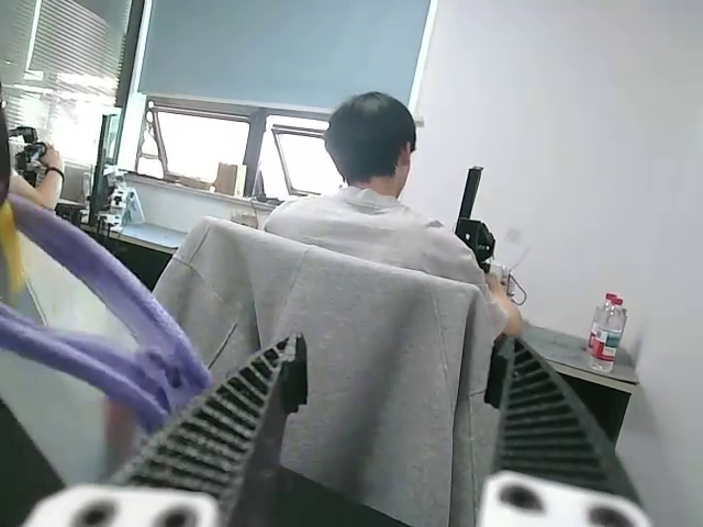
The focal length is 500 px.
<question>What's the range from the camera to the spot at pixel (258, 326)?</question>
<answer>65.8 cm</answer>
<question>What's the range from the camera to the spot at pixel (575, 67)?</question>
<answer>170.2 cm</answer>
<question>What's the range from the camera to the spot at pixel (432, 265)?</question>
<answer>70.1 cm</answer>
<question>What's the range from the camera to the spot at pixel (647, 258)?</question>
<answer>155.9 cm</answer>
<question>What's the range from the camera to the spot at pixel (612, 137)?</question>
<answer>163.8 cm</answer>
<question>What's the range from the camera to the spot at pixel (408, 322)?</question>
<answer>61.9 cm</answer>
